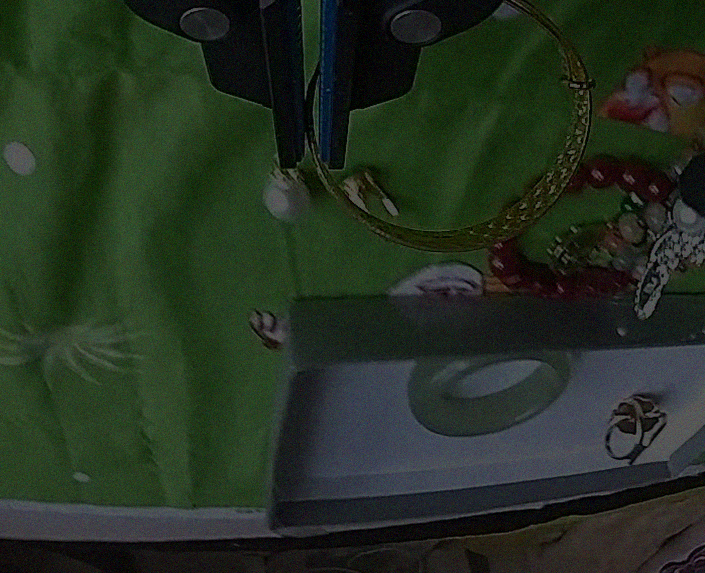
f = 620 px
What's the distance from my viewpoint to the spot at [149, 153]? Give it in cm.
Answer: 17 centimeters
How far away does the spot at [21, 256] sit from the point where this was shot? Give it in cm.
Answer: 19 centimeters
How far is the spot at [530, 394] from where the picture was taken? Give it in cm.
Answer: 29 centimeters
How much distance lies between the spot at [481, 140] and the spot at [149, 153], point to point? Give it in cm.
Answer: 10 centimeters
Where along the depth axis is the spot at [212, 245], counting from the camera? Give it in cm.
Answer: 20 centimeters
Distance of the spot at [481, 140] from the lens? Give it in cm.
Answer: 19 centimeters
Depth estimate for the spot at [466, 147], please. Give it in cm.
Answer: 19 centimeters
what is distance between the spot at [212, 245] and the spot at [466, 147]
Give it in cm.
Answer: 9 centimeters
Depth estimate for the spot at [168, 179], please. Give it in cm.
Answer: 18 centimeters
